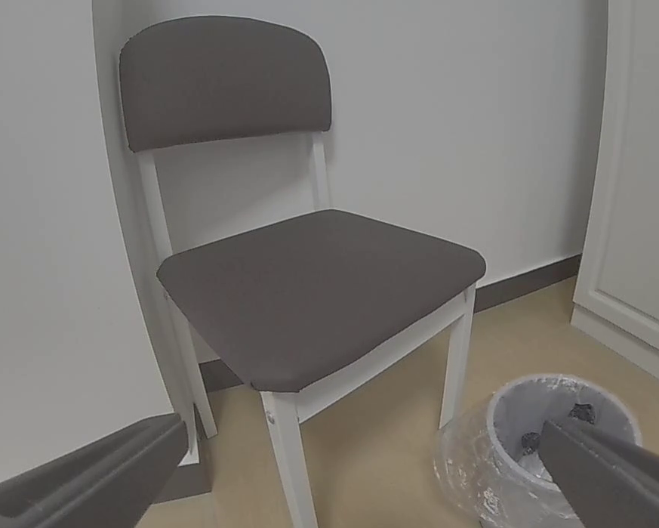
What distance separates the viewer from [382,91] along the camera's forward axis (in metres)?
0.81

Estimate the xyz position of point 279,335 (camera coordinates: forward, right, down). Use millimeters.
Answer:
(403, -52, 74)

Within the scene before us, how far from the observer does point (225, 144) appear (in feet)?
2.38

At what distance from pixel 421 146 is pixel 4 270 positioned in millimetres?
852

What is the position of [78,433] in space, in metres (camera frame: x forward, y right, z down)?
(0.552, -0.407, 0.277)

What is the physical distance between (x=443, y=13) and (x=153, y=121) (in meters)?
0.69

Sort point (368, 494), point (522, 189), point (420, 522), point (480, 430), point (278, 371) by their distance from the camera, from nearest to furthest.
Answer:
1. point (278, 371)
2. point (480, 430)
3. point (420, 522)
4. point (368, 494)
5. point (522, 189)

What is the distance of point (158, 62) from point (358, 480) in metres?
0.79

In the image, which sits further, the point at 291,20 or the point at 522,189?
the point at 522,189

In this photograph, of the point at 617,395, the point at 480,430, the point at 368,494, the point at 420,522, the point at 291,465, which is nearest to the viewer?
the point at 291,465

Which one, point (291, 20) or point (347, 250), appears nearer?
point (347, 250)

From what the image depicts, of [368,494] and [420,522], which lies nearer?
[420,522]

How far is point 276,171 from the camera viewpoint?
30.93 inches

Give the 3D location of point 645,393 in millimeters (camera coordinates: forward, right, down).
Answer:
(782, 783, 344)

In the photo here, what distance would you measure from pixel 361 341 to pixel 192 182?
50.5 cm

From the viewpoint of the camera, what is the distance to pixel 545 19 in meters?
0.88

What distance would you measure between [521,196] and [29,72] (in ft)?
3.90

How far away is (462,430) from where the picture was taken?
53.5cm

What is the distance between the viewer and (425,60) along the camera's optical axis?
0.81m

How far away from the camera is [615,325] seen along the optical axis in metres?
0.92

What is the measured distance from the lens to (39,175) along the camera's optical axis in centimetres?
40.8

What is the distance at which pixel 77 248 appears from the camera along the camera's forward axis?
0.46 meters

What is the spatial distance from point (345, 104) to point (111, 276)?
1.870 feet
